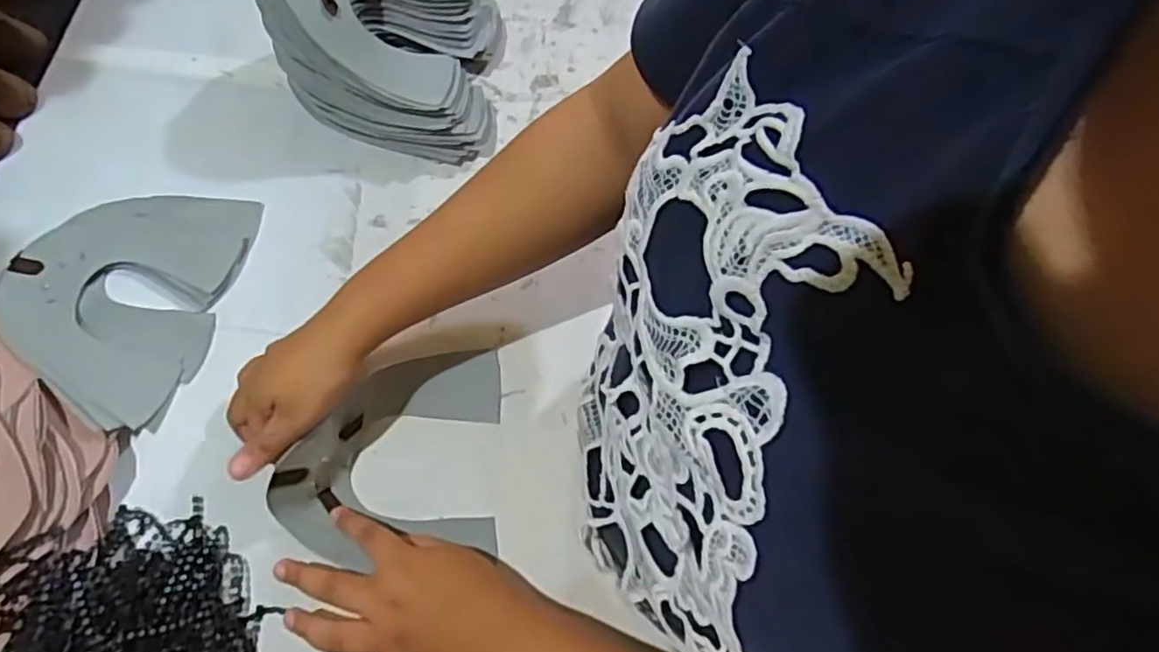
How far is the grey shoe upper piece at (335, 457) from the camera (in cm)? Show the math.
Edges: (274, 516), (493, 518)
Real size ≈ 14.6 cm
Size in the image = √((493 − 274)² + (518 − 516)²) = 219 px
Focal length ≈ 680 px
Depth = focal length × real size / size in the image = 680 × 14.6 / 219 = 45.3 cm
